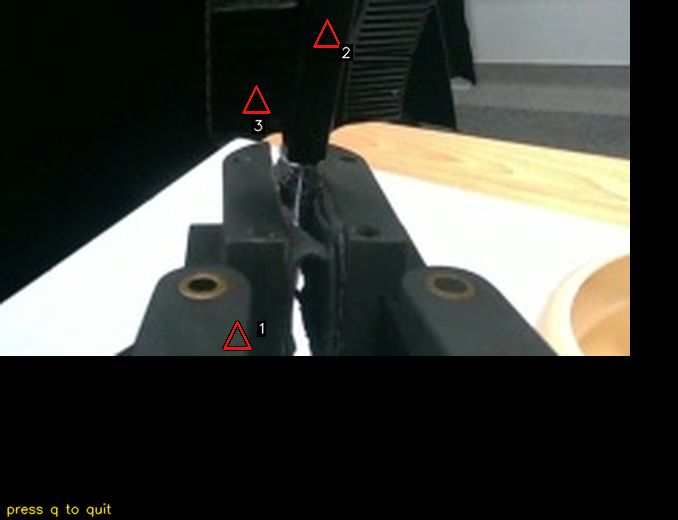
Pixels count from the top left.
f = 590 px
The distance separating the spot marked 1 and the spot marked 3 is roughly 3.9 centimetres.
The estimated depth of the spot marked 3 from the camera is 8.9 centimetres.
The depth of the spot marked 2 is 8.0 centimetres.
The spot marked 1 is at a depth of 6.3 centimetres.
